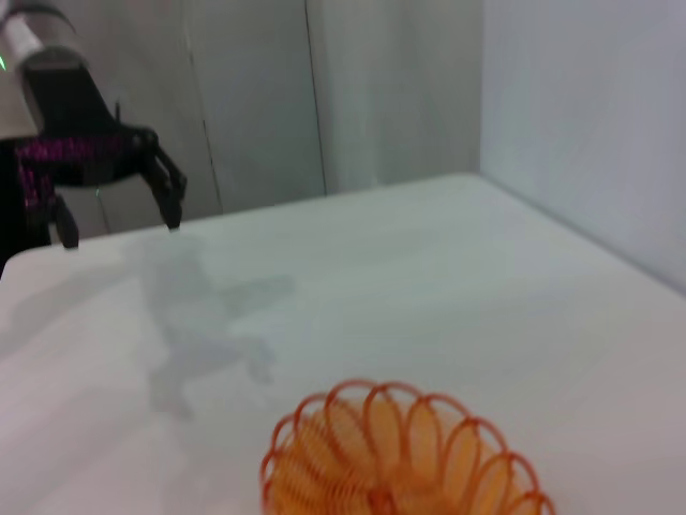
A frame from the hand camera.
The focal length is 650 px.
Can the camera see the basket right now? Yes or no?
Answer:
yes
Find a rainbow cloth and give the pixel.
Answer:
I can't tell, because I don't see any rainbow cloth.
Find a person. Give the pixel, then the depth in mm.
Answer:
I'd need a view that shows the person, and this one doesn't.
